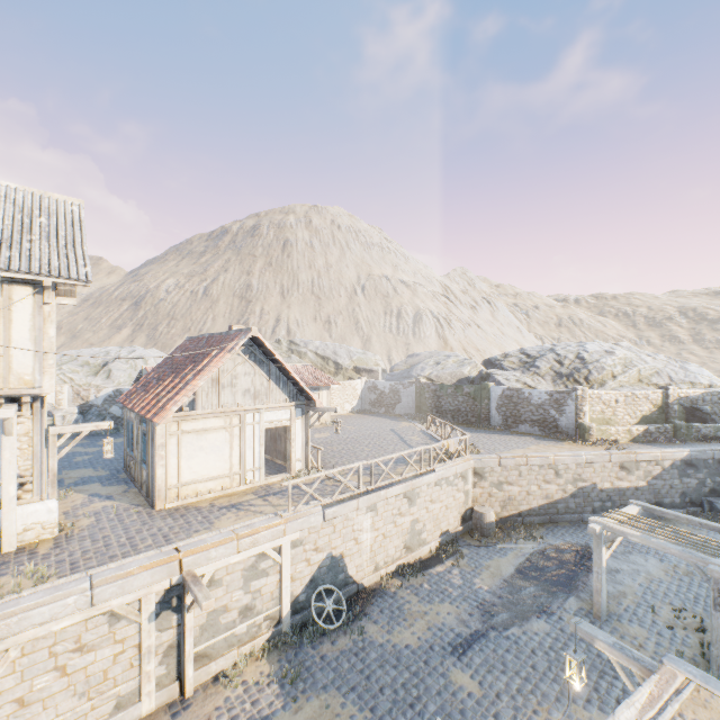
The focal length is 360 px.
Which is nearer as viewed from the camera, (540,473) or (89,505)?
(89,505)

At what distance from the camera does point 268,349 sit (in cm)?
1334

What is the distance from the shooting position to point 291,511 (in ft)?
36.6

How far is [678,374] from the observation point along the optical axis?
29391 millimetres

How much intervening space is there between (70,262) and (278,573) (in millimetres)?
10601

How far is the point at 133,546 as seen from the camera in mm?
9453

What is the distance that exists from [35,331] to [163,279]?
78377 mm

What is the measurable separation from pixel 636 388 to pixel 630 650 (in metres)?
26.1

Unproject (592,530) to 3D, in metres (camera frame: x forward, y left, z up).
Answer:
(11.16, -7.20, -5.28)

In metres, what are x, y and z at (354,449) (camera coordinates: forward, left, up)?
(19.69, 0.28, -4.89)

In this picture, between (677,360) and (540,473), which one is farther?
(677,360)

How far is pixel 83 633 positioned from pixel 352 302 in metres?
63.4

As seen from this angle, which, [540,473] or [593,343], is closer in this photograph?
[540,473]

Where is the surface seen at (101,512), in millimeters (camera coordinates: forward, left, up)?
(11547, 8281, -4889)

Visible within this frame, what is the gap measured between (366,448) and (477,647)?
1067 centimetres

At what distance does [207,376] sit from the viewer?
11852 millimetres

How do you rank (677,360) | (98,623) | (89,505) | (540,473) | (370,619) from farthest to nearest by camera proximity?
1. (677,360)
2. (540,473)
3. (89,505)
4. (370,619)
5. (98,623)

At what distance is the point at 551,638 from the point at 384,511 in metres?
6.13

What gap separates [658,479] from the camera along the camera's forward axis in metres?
18.9

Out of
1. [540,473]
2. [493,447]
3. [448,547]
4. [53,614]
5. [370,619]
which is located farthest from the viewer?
[493,447]

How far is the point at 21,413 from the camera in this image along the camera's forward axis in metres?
9.67

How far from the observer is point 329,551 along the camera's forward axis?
39.1 feet

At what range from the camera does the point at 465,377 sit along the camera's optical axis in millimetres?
31859
